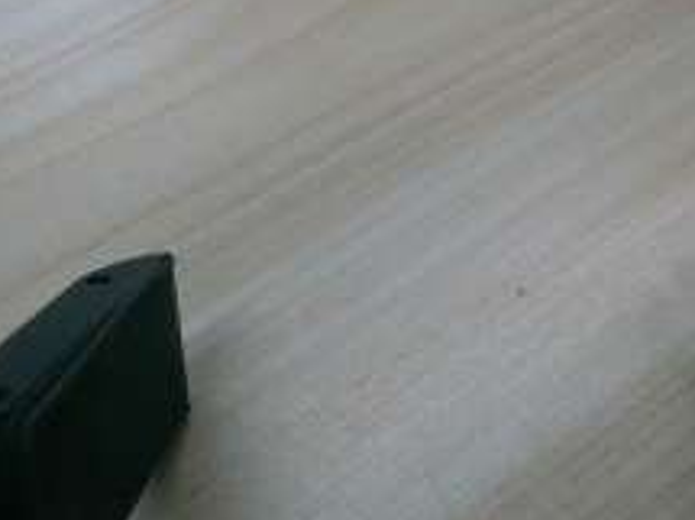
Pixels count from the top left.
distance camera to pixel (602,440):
10.0 cm
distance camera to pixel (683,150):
12.2 cm
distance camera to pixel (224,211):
12.2 cm
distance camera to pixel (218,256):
11.8 cm
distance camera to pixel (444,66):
13.4 cm
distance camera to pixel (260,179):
12.4 cm
